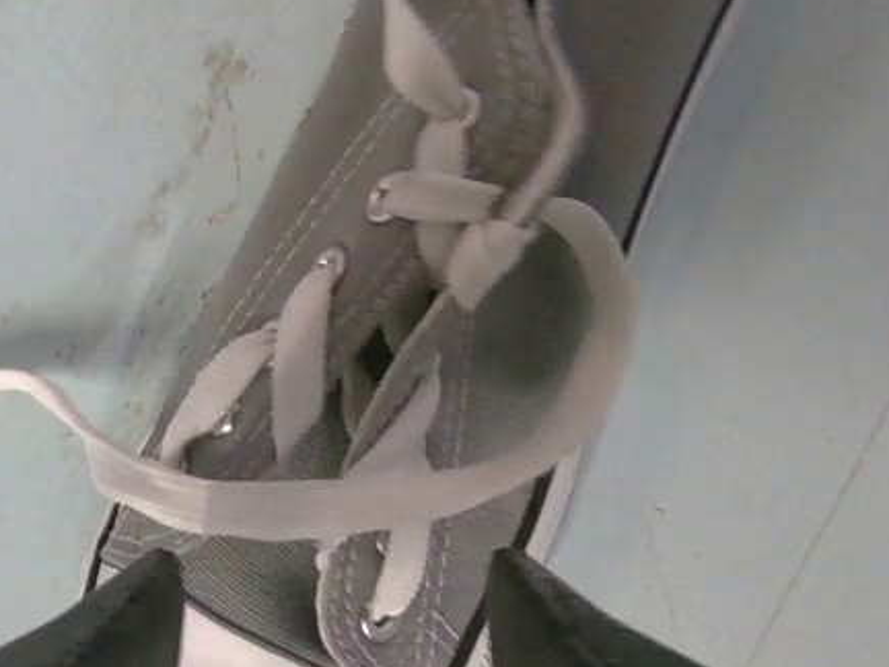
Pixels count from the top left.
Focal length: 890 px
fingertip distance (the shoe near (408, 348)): 0.039 m
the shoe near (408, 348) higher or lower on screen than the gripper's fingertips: higher
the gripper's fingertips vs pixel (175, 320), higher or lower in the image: lower
